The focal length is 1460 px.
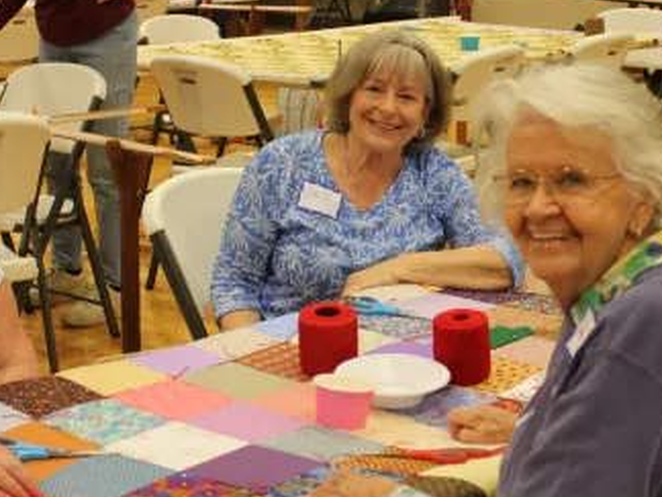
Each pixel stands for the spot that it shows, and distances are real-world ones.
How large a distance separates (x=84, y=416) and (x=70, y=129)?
7.91 feet

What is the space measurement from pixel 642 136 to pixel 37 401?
955 mm

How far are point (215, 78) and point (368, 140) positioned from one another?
221cm

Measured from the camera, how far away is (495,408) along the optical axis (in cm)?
205

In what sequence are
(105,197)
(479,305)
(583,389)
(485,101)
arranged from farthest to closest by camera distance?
(105,197) → (479,305) → (485,101) → (583,389)

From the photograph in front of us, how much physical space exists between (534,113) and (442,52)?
4.35 metres

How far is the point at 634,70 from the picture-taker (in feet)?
28.4

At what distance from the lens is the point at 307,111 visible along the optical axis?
17.5ft

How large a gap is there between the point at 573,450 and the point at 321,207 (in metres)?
1.59

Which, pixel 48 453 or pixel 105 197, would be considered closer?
pixel 48 453

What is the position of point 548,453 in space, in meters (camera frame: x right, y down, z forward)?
(0.23, 0.21, 1.50)

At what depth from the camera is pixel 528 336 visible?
8.04 ft

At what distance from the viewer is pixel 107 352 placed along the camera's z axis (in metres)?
4.74

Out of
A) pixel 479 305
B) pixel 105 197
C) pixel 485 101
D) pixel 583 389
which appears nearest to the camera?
pixel 583 389

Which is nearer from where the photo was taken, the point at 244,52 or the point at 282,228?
the point at 282,228

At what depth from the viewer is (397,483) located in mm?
1718

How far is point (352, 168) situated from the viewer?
308 cm

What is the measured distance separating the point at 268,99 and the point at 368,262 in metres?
3.82

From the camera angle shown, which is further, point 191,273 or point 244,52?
point 244,52

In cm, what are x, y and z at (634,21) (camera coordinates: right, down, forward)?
(159, -119, 757)

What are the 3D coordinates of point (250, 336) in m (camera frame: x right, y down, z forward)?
(-0.13, 0.15, 2.44)

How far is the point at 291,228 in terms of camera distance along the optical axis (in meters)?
3.03

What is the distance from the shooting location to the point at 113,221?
509 cm
